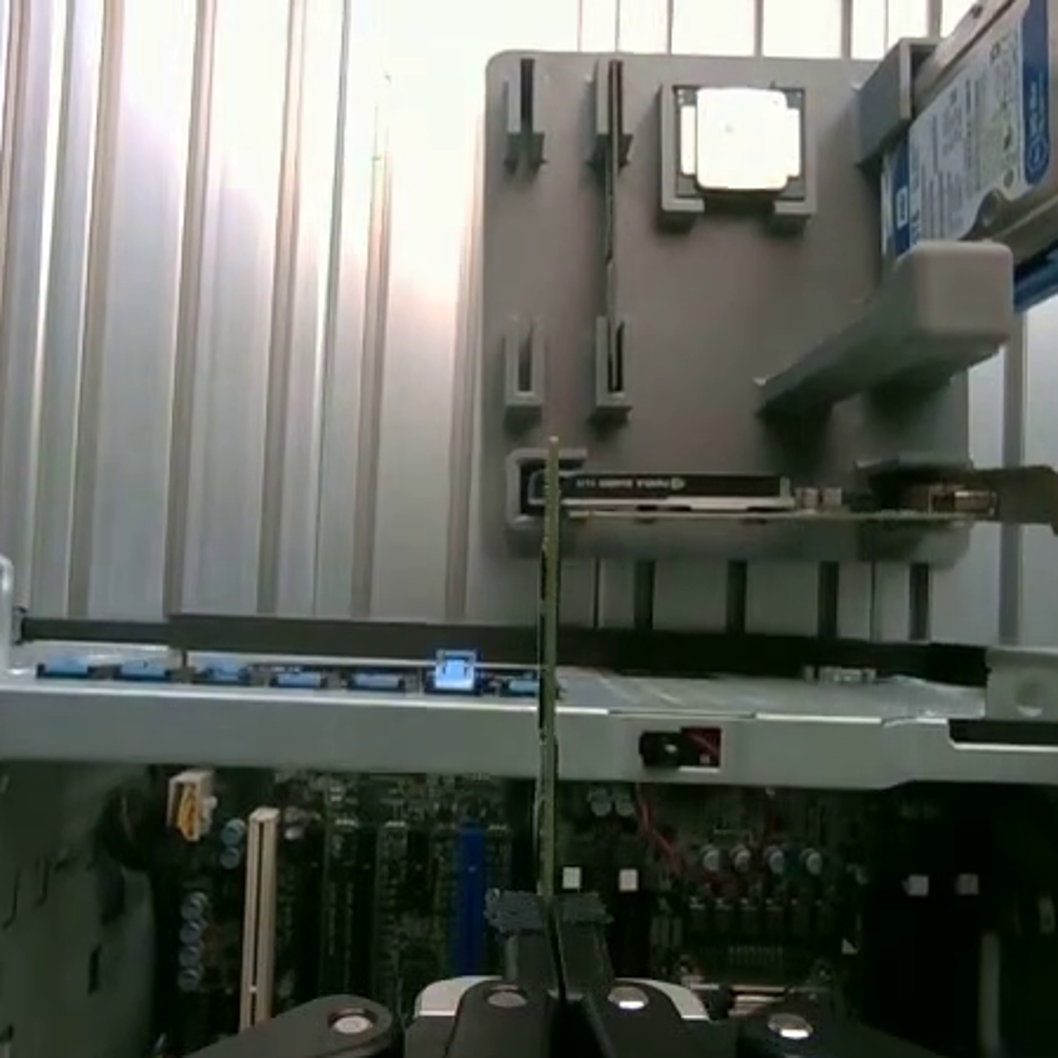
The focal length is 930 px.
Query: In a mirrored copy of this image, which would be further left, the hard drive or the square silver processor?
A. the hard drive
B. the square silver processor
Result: A. the hard drive
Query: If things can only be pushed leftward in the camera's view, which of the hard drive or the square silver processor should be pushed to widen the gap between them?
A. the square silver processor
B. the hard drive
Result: A. the square silver processor
